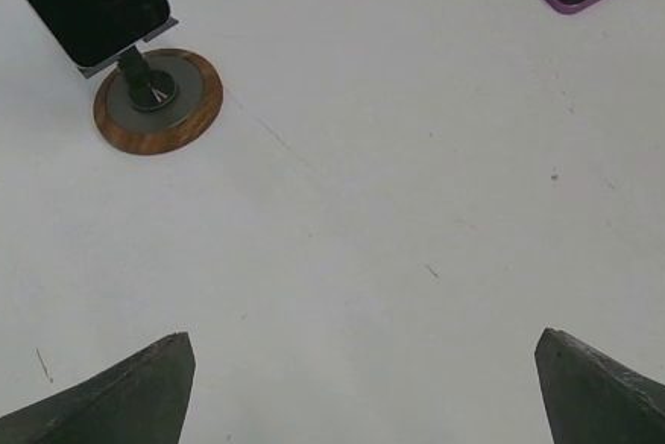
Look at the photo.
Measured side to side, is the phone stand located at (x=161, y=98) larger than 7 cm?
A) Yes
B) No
A
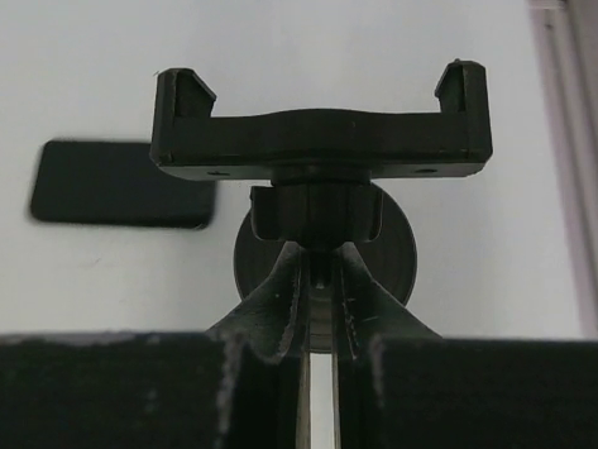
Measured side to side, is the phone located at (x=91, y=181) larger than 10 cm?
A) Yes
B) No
B
